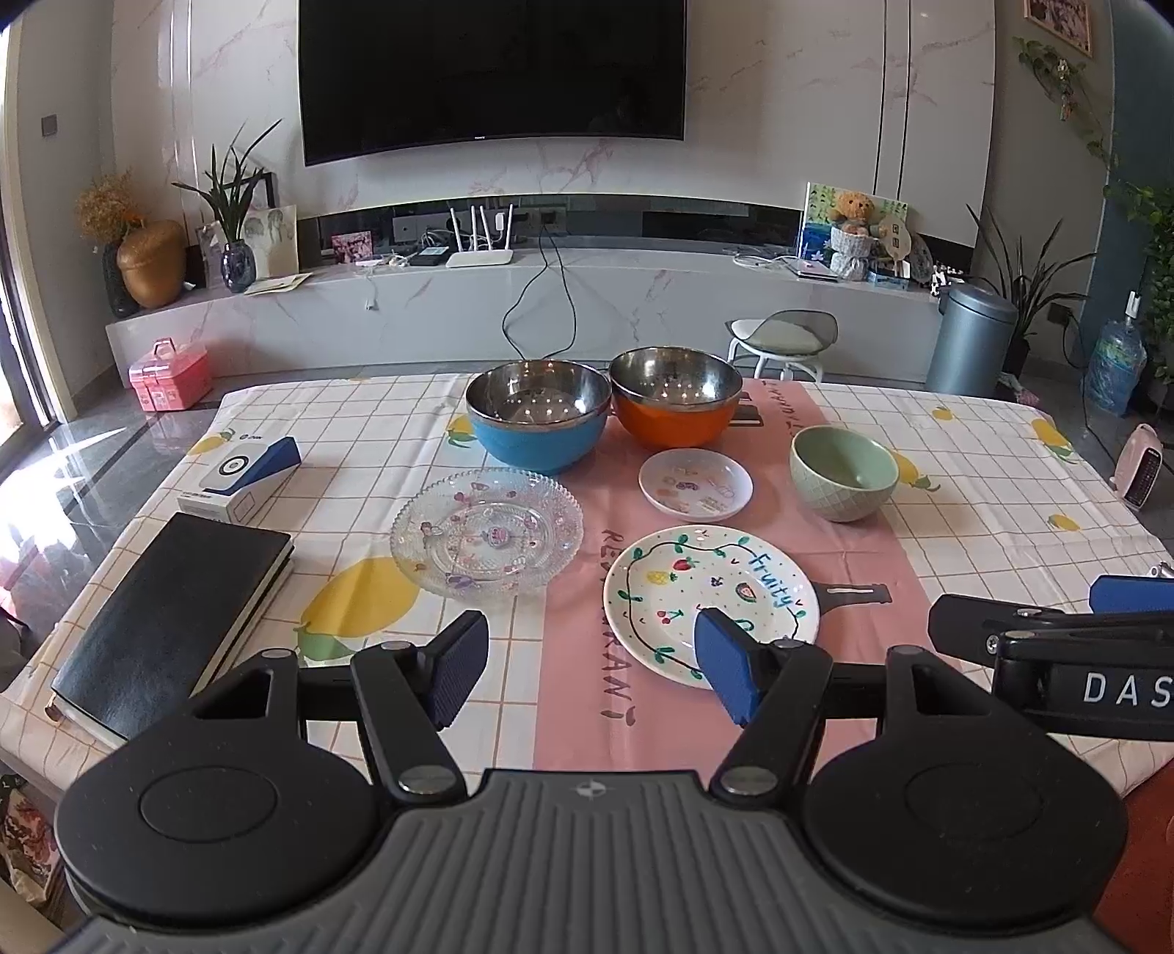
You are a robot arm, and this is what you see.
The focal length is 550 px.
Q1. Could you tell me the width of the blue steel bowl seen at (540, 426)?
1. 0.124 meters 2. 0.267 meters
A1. 1

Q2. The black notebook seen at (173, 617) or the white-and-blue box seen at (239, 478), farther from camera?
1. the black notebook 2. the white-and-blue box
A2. 2

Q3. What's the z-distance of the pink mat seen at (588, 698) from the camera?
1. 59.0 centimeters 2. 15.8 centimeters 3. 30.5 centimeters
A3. 3

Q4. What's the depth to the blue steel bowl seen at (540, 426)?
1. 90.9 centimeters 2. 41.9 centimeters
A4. 2

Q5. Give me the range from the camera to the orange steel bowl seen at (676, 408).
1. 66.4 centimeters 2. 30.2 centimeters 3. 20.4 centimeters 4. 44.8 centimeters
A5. 4

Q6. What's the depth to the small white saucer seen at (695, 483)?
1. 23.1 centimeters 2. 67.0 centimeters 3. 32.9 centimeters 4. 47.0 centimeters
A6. 4

